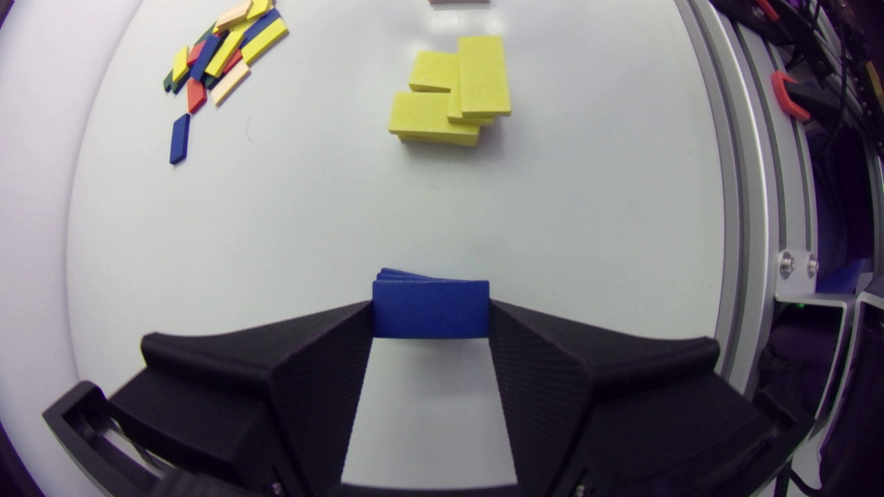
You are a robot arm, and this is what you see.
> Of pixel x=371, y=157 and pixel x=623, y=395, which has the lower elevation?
pixel x=371, y=157
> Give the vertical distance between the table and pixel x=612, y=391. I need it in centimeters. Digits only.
10.0
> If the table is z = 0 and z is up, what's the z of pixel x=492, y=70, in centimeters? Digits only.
3.5
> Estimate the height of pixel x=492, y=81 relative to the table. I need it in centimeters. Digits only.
3.5
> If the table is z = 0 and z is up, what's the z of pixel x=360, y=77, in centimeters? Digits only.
0.0
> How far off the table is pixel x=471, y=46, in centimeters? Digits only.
3.5
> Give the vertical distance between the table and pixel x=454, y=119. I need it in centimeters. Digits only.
2.7
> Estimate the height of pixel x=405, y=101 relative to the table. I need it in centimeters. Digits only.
2.3
